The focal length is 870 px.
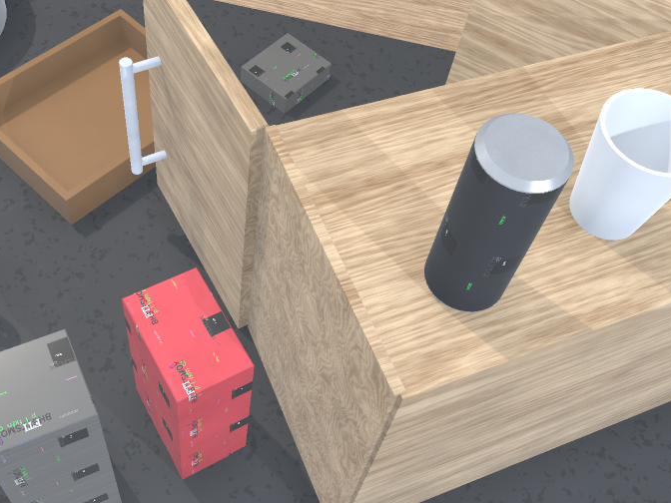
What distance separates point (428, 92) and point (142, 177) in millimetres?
408

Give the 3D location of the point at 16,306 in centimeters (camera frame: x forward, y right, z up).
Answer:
(84.1, -30.9, -5.4)

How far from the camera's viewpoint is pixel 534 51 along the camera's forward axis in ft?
2.756

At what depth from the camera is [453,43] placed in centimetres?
207.8

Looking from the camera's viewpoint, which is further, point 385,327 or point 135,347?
point 135,347

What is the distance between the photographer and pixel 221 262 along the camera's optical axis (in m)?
0.818

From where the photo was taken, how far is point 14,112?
0.965 metres

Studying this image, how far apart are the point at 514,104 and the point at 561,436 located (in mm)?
325

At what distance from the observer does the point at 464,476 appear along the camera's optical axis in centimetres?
77.1

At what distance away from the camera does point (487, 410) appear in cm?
61.2

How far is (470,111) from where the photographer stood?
0.643m

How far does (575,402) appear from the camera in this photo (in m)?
0.705

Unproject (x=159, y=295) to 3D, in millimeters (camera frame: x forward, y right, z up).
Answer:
(670, -136, -34)

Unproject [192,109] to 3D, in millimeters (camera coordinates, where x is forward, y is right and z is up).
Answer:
(716, -118, 117)

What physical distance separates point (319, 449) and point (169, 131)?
32.3 cm

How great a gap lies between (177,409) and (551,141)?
1.117ft

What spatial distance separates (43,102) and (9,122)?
0.045 metres

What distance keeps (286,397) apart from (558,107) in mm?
347

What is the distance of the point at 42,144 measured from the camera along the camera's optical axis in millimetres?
946
